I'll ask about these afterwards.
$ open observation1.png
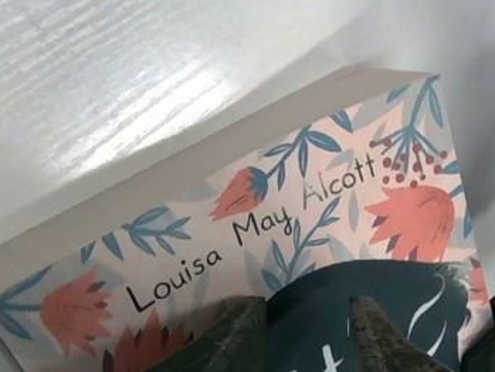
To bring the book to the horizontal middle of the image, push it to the left.
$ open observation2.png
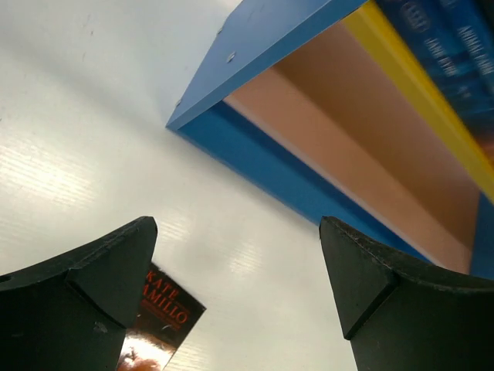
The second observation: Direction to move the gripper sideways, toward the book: right.
